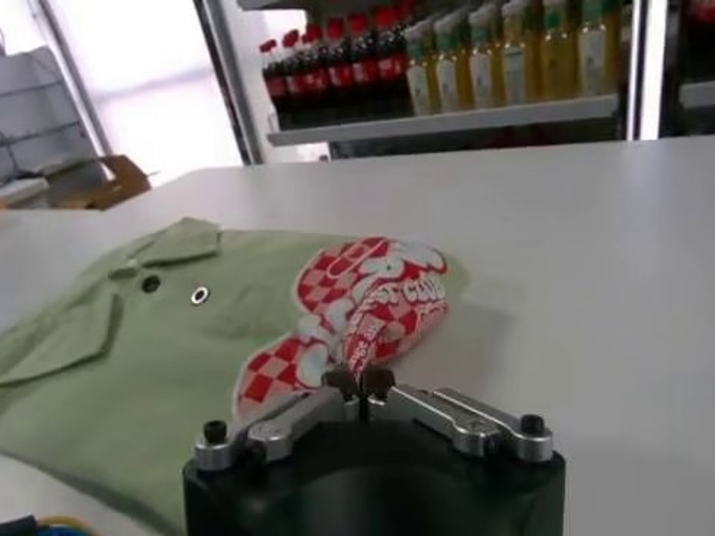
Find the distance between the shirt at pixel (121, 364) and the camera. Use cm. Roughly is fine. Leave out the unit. 32
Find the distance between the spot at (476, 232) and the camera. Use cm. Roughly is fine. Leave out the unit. 39
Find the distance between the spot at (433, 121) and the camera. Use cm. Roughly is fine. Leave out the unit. 111
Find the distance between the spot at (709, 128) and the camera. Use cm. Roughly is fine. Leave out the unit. 104
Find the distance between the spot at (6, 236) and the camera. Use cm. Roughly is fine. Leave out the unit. 74
